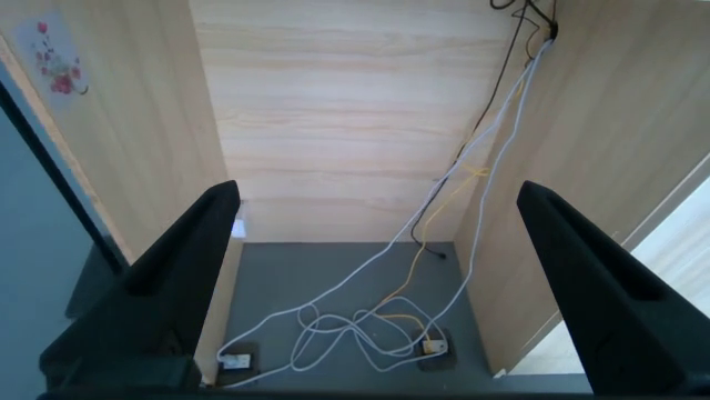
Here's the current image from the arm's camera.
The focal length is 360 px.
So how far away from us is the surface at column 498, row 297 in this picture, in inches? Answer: 39.4
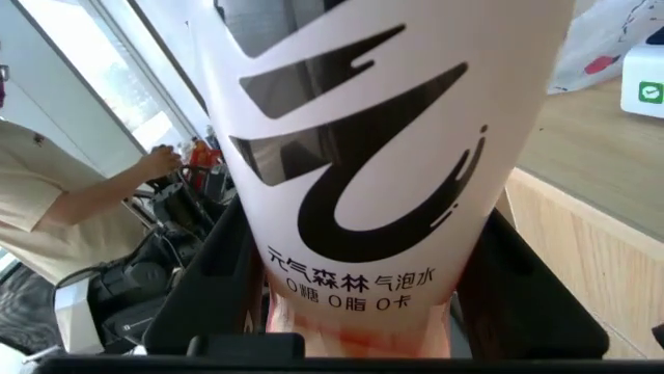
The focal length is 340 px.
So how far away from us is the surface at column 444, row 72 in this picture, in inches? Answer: 2.0
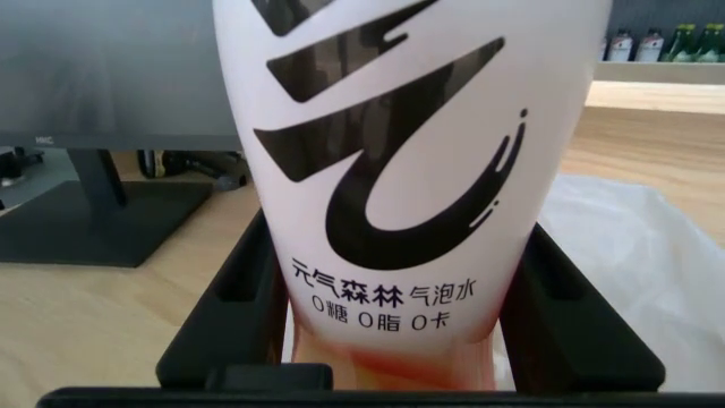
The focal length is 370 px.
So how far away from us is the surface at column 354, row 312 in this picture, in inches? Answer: 3.1
